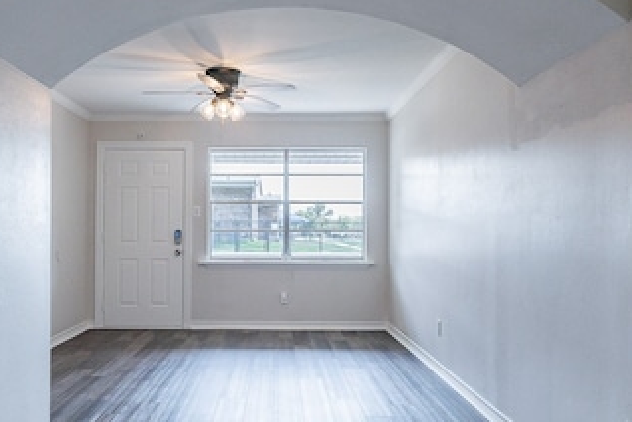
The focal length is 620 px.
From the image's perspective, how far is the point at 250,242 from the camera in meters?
6.96

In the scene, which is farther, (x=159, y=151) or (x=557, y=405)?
(x=159, y=151)

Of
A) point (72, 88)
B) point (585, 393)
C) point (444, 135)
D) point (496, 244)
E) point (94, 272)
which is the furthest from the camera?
point (94, 272)

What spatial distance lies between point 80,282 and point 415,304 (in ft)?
11.7

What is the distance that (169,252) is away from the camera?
268 inches

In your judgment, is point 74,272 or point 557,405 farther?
point 74,272

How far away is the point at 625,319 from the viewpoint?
7.35 ft

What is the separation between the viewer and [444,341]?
4.62 m

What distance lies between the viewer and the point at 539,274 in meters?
2.97

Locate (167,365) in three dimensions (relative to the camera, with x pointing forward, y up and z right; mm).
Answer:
(4895, -1263, -1215)

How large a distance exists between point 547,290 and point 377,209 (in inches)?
162

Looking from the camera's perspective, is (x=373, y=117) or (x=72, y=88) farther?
(x=373, y=117)

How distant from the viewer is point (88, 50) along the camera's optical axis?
9.65 feet

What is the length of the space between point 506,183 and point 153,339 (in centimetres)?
404

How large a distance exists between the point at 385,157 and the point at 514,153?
364cm

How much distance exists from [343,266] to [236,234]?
1.26m

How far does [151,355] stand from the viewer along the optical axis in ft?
17.4

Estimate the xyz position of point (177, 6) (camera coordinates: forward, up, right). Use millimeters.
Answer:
(2794, 915, -630)

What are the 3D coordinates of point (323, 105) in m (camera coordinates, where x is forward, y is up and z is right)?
(6.42, 1.07, 0.07)

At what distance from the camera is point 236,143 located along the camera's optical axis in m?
6.91

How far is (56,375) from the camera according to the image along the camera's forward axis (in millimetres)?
4515

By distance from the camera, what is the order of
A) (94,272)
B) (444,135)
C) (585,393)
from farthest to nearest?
(94,272), (444,135), (585,393)

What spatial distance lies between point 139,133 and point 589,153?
17.5 ft
